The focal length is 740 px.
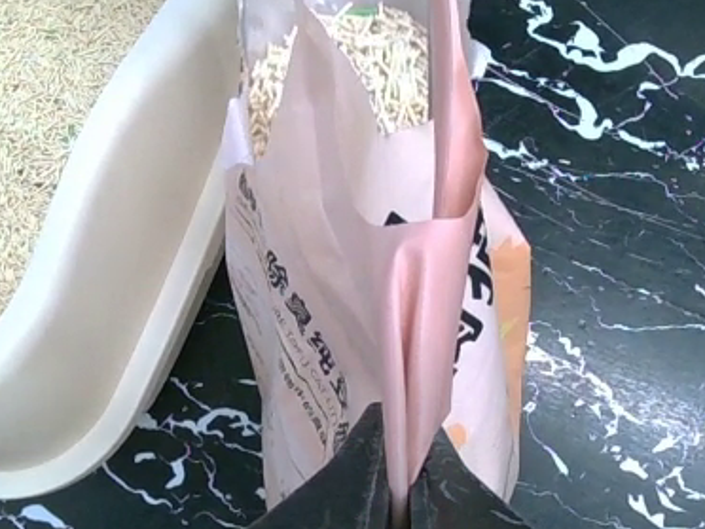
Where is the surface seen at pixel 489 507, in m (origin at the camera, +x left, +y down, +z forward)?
(-0.017, 0.030, 0.089)

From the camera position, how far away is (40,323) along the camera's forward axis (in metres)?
0.276

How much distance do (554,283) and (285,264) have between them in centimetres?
25.7

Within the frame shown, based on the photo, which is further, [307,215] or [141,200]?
[141,200]

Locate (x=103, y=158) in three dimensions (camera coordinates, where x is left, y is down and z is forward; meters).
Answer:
(0.091, -0.038, 0.283)

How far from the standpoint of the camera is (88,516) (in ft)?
1.304

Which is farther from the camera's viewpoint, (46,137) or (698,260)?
(46,137)

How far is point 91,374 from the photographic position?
307mm

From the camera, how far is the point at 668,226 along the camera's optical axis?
386mm

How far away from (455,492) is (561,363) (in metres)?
0.301

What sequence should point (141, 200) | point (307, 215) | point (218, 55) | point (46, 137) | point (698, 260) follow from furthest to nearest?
point (46, 137)
point (698, 260)
point (218, 55)
point (141, 200)
point (307, 215)

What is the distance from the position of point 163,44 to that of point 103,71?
151mm

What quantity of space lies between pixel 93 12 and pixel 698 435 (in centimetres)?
40.9

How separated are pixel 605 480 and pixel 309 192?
27.8cm

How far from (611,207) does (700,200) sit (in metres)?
0.048

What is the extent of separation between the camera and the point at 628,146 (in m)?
0.400

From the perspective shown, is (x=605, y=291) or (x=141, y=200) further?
(x=605, y=291)

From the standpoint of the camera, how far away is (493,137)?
0.412 meters

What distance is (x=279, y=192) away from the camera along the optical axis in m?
0.163

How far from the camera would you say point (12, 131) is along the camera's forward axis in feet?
1.403

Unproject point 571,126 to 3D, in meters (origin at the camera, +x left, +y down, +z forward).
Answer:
(-0.121, -0.076, 0.407)

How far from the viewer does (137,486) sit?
397mm

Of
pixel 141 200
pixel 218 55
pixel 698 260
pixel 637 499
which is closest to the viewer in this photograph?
pixel 141 200
